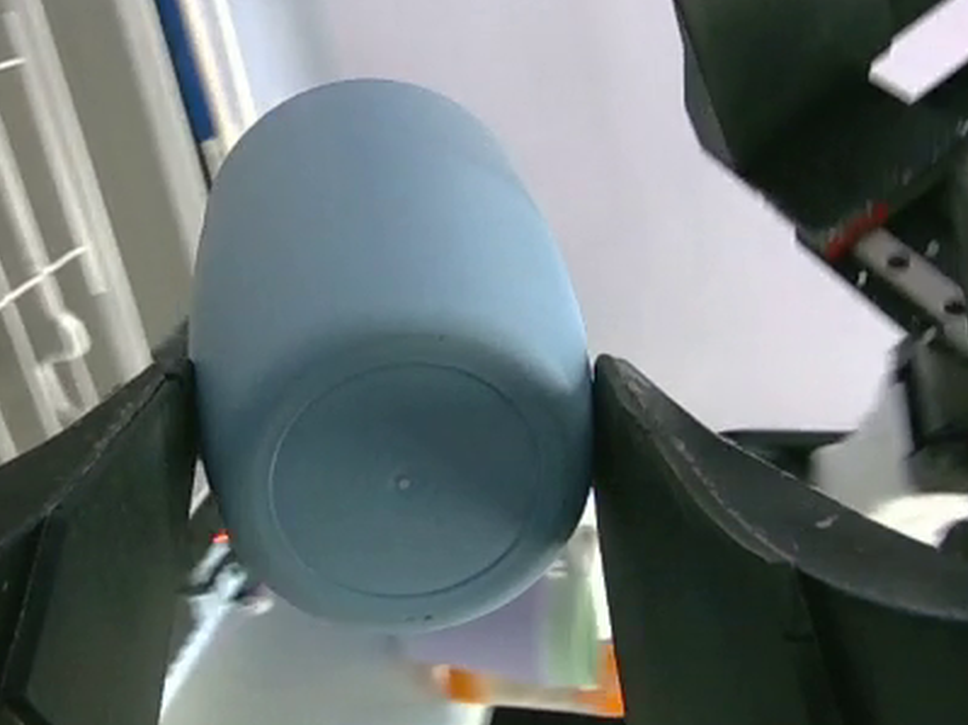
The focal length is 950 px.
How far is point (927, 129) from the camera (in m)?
0.264
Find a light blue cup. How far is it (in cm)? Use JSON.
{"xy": [386, 379], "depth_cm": 12.0}
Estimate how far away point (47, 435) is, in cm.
44.6
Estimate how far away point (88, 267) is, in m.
0.448
